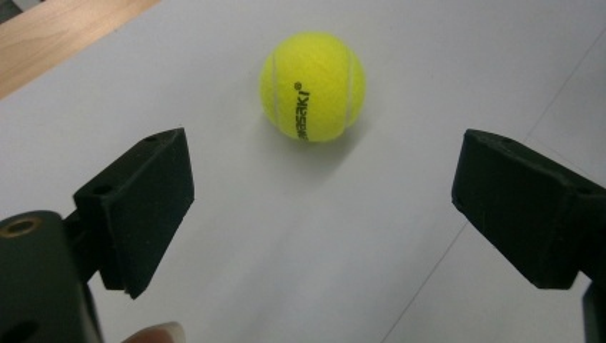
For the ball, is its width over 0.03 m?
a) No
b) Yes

b)

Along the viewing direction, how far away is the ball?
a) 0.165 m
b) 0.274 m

a)

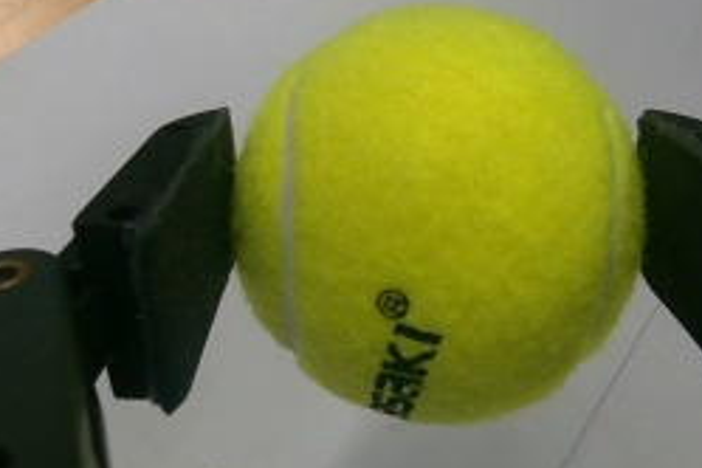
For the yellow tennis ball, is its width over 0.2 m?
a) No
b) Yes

a)

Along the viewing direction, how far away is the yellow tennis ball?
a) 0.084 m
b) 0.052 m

a)

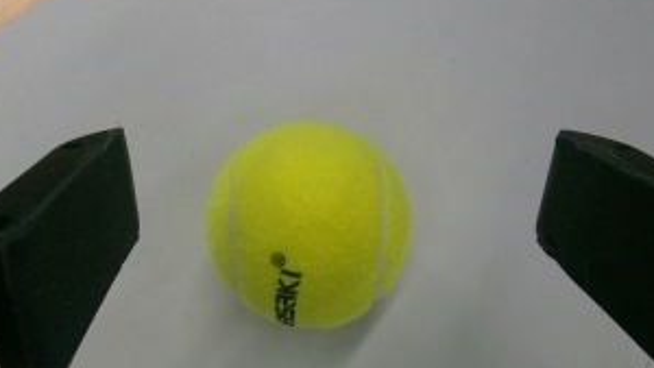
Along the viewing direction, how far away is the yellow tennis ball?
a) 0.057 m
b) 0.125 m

b)

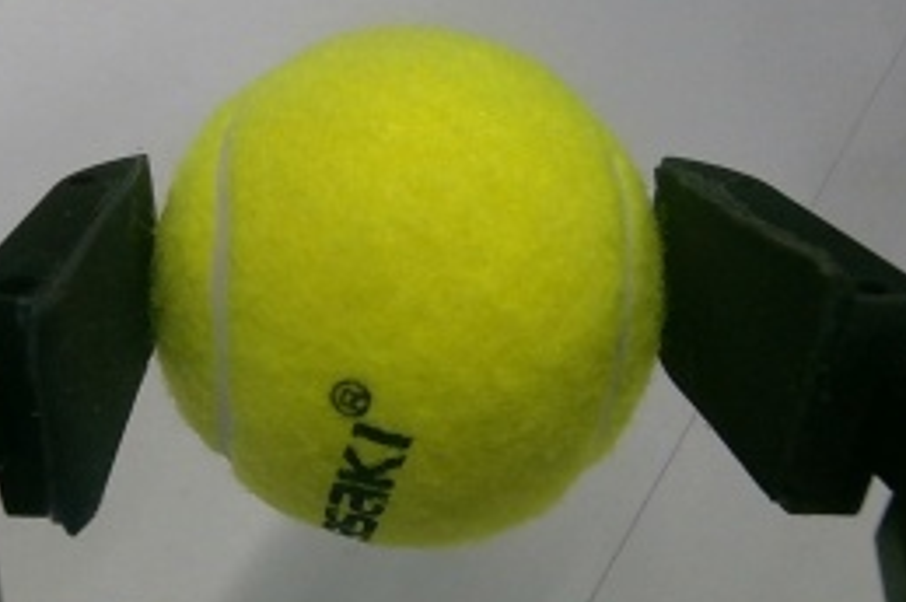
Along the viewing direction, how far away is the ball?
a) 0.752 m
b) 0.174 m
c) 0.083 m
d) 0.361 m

c)

